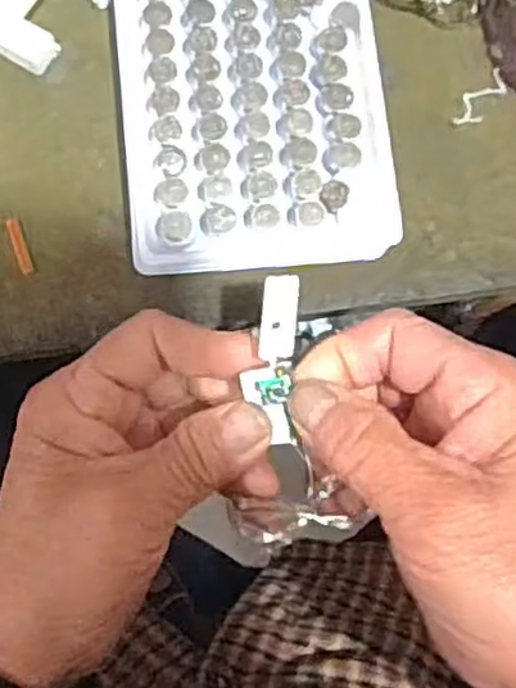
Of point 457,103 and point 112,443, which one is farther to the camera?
point 457,103

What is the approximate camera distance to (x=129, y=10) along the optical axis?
0.30 m

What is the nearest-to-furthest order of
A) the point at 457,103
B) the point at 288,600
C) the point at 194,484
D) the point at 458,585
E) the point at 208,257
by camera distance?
the point at 458,585, the point at 194,484, the point at 208,257, the point at 457,103, the point at 288,600

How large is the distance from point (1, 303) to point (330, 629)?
215 mm

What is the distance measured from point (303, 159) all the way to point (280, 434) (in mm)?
101

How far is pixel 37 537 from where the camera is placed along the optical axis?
24.5 cm

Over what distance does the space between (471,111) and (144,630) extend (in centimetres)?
27.0

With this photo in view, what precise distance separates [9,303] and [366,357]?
13.3 centimetres

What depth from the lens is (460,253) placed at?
322mm

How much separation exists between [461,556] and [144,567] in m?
0.09

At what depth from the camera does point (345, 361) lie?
0.27 meters

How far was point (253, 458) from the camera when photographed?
0.874 ft

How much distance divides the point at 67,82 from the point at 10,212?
0.06 m

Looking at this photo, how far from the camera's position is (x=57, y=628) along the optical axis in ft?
0.78

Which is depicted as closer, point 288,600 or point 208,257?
point 208,257

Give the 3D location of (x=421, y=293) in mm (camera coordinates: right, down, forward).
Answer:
(62, -19, 320)

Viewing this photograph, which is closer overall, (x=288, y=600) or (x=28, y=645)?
(x=28, y=645)

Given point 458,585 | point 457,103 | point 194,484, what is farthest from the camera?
point 457,103

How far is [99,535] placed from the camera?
9.55 inches

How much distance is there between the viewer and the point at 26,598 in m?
0.24

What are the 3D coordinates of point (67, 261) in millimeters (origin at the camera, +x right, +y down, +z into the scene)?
(-72, -31, 305)

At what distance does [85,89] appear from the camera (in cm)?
32.1

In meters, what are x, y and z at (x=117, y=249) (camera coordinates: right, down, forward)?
(-0.053, -0.035, 0.306)
